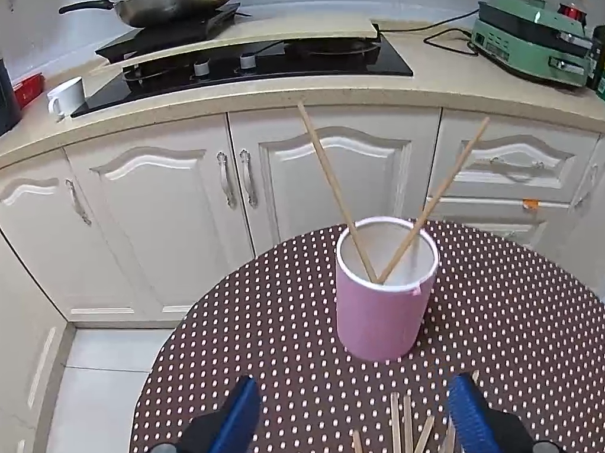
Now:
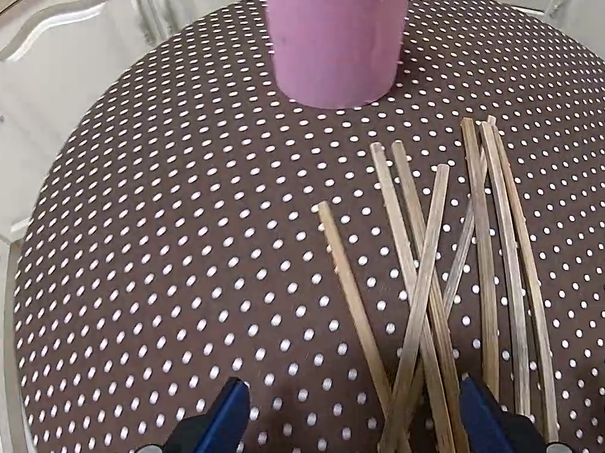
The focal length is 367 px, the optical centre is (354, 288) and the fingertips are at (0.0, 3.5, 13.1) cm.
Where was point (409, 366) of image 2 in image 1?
out of view
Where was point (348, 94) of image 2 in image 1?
[382, 353]
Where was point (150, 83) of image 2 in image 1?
[244, 300]
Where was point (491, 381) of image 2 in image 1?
out of view
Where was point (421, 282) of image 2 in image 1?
out of view
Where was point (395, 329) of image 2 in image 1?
out of view
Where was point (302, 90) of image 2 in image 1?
[353, 347]
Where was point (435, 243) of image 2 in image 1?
out of view
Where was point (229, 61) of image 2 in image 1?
[305, 300]
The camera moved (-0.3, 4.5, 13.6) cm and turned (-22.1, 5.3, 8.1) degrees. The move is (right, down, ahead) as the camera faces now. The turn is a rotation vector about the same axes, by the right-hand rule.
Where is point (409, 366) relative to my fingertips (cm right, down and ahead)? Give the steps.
In image 1: out of view, so can't triangulate
Depth ≈ 15.3 cm
Right of the camera = (x − centre x) × depth / focal length = (409 − 354) × 15.3 / 367 = 2.3 cm
Down from the camera = (y − centre y) × depth / focal length = (366 − 288) × 15.3 / 367 = 3.3 cm
Offset = (right, down, depth) − fingertips = (2.3, 3.3, 15.3) − (0.0, 3.5, 13.1) = (2.3, -0.2, 2.2) cm
Between the fingers? no
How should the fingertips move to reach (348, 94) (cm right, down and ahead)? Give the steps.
In image 1: (382, 353)
Lens distortion: too large to triangulate
Depth ≈ 19.6 cm
Right of the camera ≈ -0.4 cm
Down from the camera ≈ -11.5 cm
Offset = (right, down, depth) − fingertips = (-0.4, -11.5, 19.6) − (0.0, 3.5, 13.1) = (-0.4, -15.0, 6.5) cm
Between the fingers? no
